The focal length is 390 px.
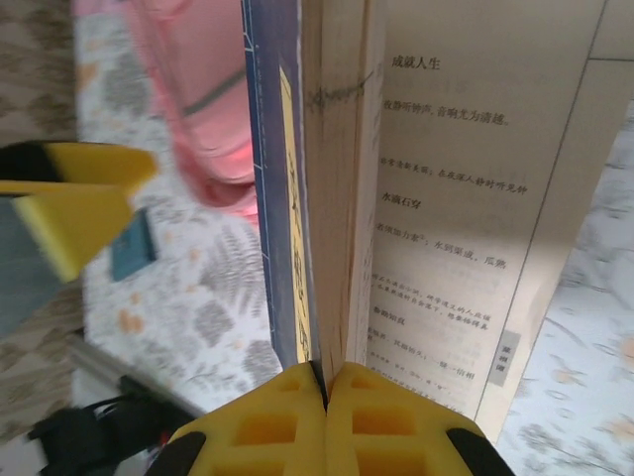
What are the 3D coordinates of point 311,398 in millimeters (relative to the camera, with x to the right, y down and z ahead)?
(-2, 31, 74)

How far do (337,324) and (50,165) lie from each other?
0.232m

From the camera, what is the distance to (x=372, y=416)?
0.072 metres

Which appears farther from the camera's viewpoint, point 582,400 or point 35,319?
point 35,319

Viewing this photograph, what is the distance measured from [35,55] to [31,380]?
0.572 m

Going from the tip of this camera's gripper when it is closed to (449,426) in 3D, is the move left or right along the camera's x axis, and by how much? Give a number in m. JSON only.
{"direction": "right", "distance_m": 0.020}

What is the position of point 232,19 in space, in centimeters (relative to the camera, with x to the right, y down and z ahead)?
(-7.1, -17.7, 31.2)

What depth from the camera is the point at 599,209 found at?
22.1cm

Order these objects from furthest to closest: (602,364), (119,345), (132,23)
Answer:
(119,345) > (132,23) > (602,364)

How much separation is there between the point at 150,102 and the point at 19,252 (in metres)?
0.428

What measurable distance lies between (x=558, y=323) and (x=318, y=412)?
0.225 m

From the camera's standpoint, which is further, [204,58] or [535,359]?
[204,58]

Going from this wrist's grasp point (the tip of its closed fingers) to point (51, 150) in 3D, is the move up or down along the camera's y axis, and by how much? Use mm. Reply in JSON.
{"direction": "up", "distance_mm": 88}

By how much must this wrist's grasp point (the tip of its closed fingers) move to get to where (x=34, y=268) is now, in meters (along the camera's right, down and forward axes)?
(-0.106, -0.024, 0.047)

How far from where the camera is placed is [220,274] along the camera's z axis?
1.438 ft

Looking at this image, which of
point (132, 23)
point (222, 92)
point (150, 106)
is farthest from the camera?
point (150, 106)

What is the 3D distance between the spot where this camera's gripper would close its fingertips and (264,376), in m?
0.335

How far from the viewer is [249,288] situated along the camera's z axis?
16.14 inches

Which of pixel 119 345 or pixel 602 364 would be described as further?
pixel 119 345

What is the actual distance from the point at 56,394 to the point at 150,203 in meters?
0.489

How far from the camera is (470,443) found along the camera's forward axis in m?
0.058

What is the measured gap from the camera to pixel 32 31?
25.50 inches

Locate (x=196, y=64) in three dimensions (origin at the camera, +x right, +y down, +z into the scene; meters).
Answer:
(-0.112, -0.156, 0.348)

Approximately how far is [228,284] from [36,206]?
0.995 feet

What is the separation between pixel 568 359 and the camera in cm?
23.5

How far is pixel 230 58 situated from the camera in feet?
1.057

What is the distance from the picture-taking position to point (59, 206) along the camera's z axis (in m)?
0.140
